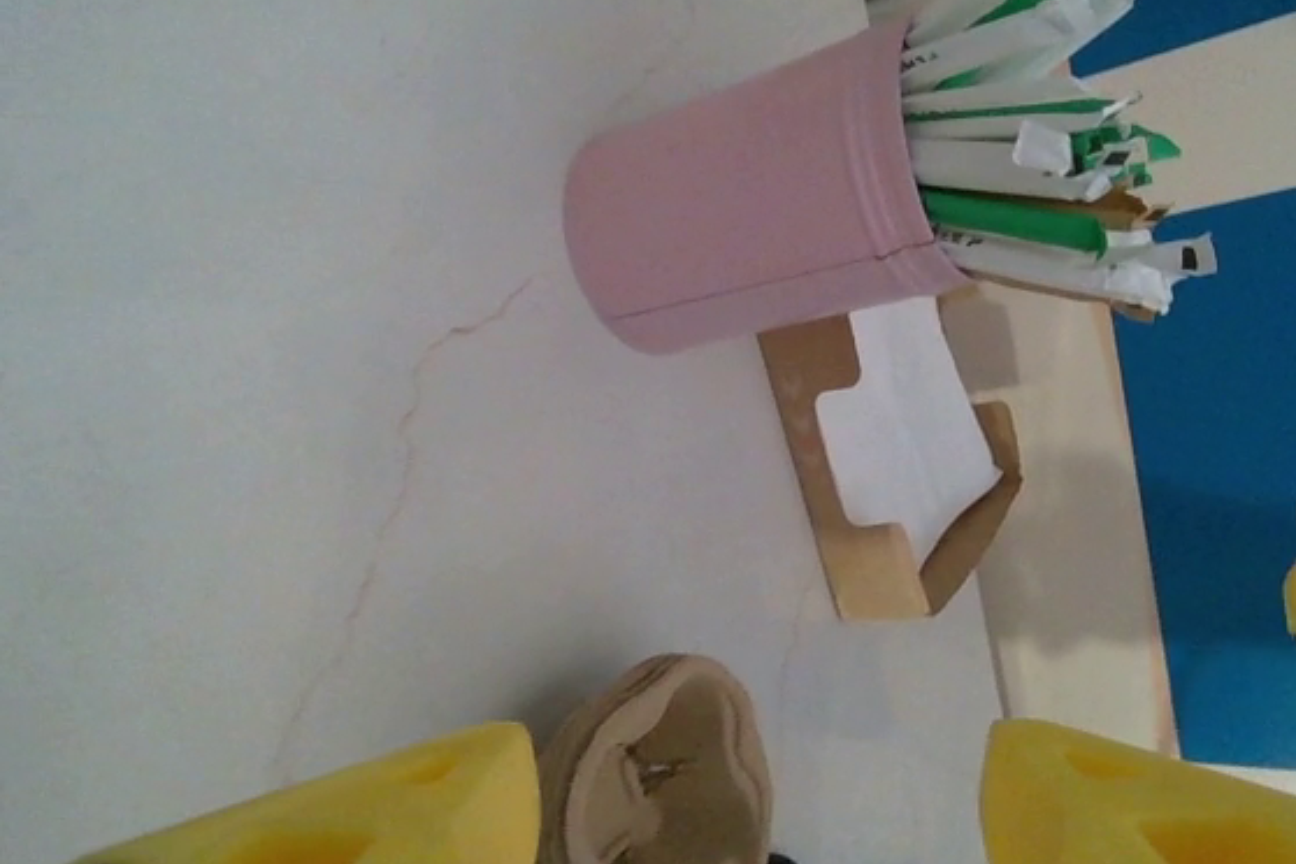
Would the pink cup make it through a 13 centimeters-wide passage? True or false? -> True.
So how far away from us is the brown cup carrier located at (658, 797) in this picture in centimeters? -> 36.7 centimeters.
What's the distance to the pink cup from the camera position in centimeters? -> 33.9 centimeters.
